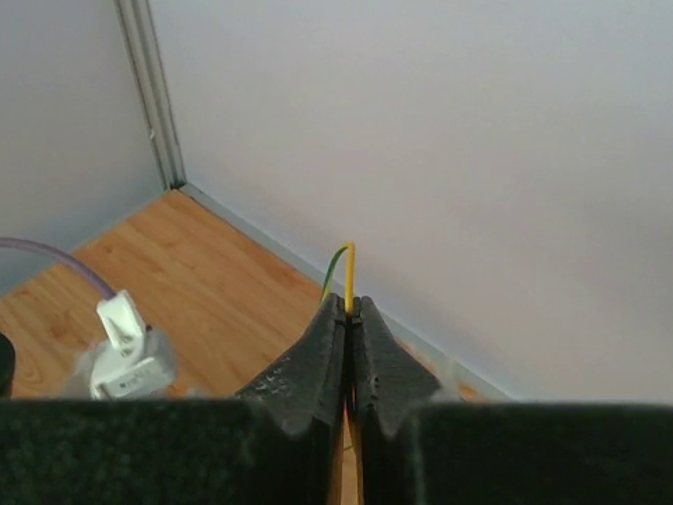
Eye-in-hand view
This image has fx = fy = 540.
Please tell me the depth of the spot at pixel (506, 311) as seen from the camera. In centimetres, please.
60 centimetres
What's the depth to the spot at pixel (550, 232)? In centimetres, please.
50 centimetres
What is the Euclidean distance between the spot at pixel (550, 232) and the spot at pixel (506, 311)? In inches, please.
5 inches
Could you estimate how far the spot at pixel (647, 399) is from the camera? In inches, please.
21 inches
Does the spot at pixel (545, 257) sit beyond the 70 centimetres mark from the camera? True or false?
false
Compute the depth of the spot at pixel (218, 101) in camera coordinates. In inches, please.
29 inches
